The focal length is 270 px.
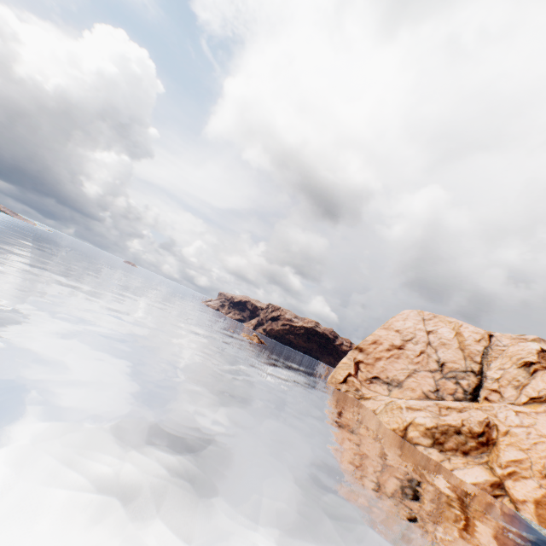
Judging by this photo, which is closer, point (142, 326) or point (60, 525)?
point (60, 525)

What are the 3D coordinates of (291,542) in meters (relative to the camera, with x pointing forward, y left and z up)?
(11.47, -0.77, -11.31)

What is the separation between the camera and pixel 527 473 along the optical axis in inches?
1268

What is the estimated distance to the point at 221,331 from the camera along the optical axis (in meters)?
71.8

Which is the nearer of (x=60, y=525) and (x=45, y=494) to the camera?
(x=60, y=525)

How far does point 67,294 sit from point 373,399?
57463 mm

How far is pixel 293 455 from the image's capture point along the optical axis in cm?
1945

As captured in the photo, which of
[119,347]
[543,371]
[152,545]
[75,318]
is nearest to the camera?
[152,545]

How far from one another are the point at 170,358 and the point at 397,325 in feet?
214

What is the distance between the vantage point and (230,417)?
2106 cm

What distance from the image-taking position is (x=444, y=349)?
65.4m

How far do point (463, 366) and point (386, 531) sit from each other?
58.0m

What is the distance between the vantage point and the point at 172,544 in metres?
9.12

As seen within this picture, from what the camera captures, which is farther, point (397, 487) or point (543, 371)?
point (543, 371)

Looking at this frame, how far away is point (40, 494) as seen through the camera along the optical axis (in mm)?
8859

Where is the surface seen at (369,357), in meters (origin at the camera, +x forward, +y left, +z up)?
(70.94, -25.16, -21.84)

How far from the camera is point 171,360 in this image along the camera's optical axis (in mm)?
28812

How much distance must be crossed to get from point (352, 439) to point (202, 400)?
17.7m

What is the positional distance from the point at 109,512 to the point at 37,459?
346 centimetres

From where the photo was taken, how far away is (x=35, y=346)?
18.5m

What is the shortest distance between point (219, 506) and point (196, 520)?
1478 mm

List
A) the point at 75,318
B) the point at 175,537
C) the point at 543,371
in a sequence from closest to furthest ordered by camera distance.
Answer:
1. the point at 175,537
2. the point at 75,318
3. the point at 543,371

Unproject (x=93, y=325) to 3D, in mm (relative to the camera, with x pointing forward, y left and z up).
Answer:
(28766, 18922, -5528)
